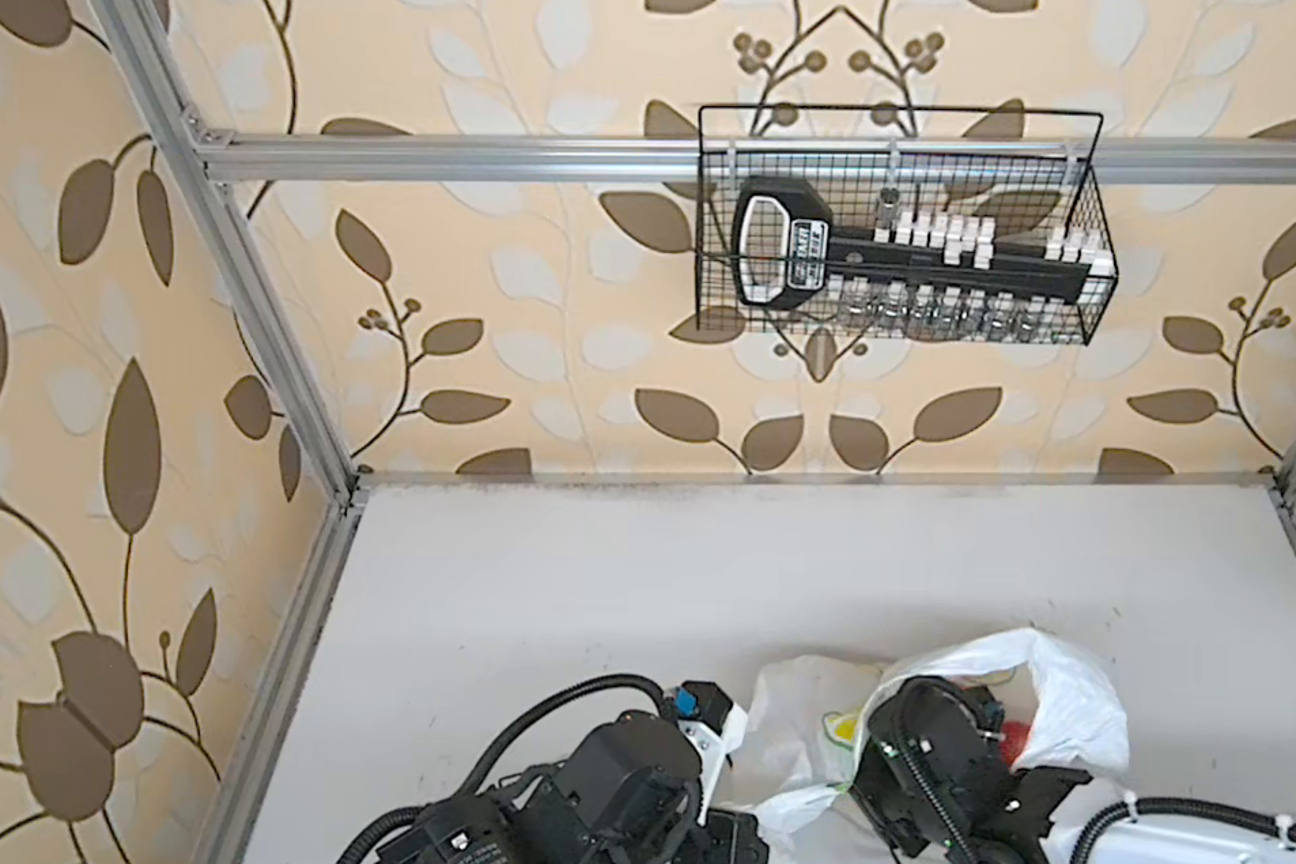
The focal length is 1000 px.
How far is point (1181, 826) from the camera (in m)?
0.564
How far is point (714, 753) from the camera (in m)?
0.657
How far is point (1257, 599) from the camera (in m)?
1.122
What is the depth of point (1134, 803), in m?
0.586
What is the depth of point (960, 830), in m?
0.677
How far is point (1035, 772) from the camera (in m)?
0.697
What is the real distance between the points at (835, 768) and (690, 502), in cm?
52.6
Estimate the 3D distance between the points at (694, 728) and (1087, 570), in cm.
69.8
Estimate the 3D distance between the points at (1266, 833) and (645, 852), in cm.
33.2
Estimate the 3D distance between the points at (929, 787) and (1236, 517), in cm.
73.3
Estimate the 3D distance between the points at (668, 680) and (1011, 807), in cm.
24.4
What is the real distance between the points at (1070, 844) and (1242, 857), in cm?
11.0
